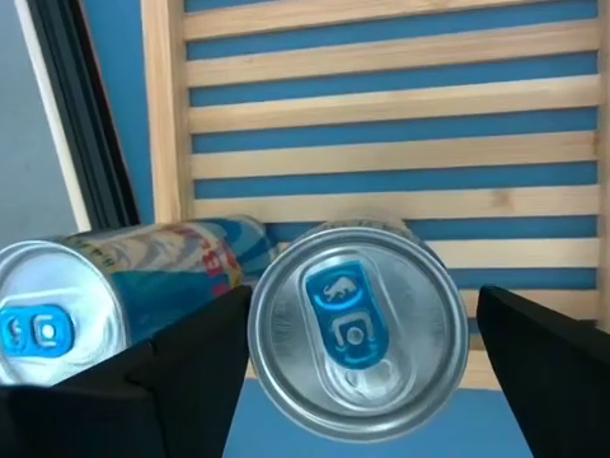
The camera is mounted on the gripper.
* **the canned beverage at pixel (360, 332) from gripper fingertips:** 1.3 centimeters
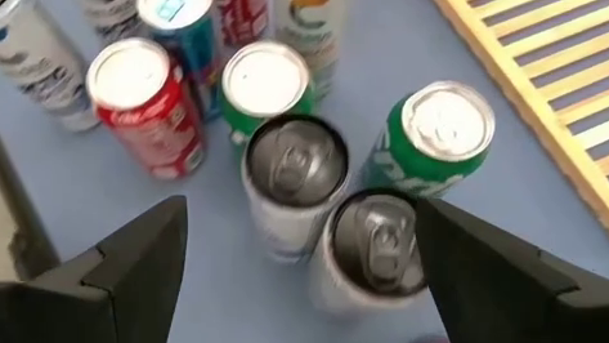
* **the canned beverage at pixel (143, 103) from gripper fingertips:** 18.8 centimeters
